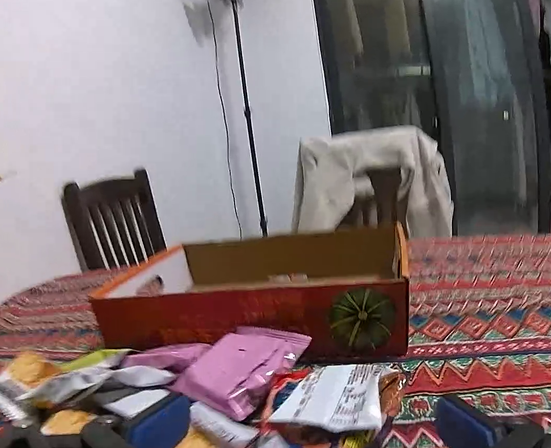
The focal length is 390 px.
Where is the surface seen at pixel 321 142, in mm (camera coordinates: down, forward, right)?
(-285, 1327, 154)

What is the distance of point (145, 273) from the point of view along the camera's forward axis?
49.4cm

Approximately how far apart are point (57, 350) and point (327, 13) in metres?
2.007

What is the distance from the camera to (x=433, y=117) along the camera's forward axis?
1.921m

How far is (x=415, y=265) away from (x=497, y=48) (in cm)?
228.2

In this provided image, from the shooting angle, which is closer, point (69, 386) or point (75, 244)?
point (69, 386)

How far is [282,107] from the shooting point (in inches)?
74.62

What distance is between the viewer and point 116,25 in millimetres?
1203

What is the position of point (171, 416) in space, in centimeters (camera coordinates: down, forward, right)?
(5.8, 10.7, -3.4)

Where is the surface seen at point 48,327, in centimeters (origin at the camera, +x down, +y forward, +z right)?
(14.0, 51.5, -35.7)

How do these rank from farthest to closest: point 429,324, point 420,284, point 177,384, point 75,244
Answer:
point 75,244
point 420,284
point 429,324
point 177,384

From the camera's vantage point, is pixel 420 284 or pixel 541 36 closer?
pixel 420 284

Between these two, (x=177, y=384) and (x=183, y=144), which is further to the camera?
(x=183, y=144)

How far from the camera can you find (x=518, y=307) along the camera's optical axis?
1.127 feet

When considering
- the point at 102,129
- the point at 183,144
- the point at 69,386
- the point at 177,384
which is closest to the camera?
the point at 69,386

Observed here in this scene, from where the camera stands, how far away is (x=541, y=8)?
6.613ft

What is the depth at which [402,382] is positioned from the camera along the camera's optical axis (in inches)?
10.26

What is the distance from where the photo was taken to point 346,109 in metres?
2.095

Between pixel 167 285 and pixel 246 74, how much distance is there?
1.559 m

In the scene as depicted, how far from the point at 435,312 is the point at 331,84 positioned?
176.4 cm

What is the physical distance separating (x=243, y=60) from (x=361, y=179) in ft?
3.214

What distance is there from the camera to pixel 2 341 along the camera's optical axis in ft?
1.609

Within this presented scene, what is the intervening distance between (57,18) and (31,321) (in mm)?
906
